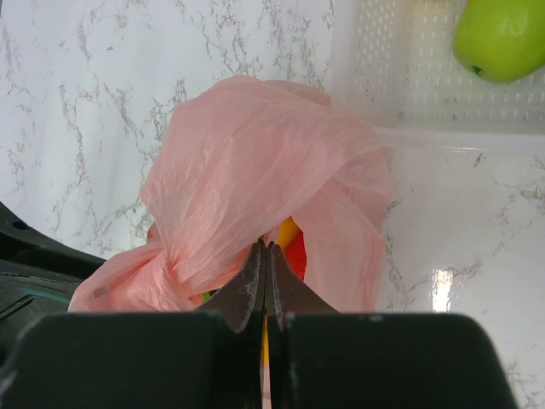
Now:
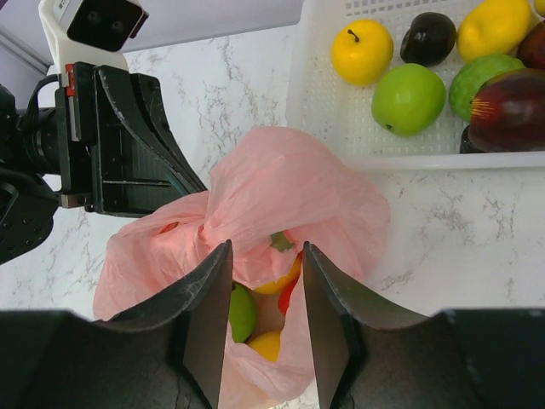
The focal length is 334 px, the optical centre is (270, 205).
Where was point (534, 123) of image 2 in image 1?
out of view
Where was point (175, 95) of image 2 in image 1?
[173, 10]
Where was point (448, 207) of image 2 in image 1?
[542, 183]
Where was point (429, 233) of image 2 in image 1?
[511, 216]
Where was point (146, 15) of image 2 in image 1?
out of view
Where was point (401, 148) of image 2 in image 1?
[484, 96]
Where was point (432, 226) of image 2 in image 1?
[516, 207]
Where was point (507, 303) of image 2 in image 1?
out of view
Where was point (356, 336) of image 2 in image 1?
on the gripper
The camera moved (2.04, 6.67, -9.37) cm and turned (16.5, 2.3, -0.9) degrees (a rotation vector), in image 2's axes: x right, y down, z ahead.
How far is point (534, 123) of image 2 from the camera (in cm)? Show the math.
Match in image 1: out of view, so can't triangulate
Estimated depth ≈ 26.8 cm
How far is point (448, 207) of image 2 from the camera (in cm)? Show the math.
Match in image 1: (542, 183)
Lens distortion: small
Without the rotation = (542, 183) rotated by (-16.5, -2.3, 0.9) degrees = (526, 284)
Parallax in x = 526 - 448 = 78 px
Pixels from centre = 526 - 270 = 256 px
Depth = (focal length × move right - pixels from centre × move ahead) / parallax = (334 × 2.04 - 256 × (-9.37)) / 78 = (681.36 - (-2398.72)) / 78 = 3080.08 / 78 = 39.5 cm
